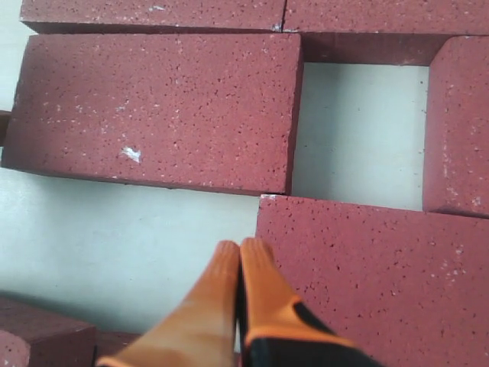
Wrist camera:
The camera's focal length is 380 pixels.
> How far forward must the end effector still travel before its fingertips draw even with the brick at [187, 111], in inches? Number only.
7.2
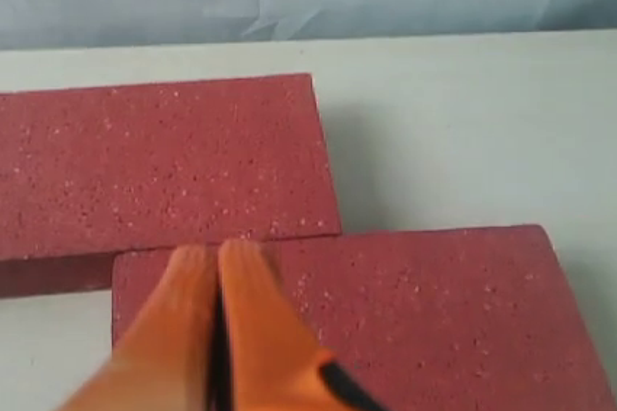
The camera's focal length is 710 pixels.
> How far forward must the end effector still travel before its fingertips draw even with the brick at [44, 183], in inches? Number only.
10.5
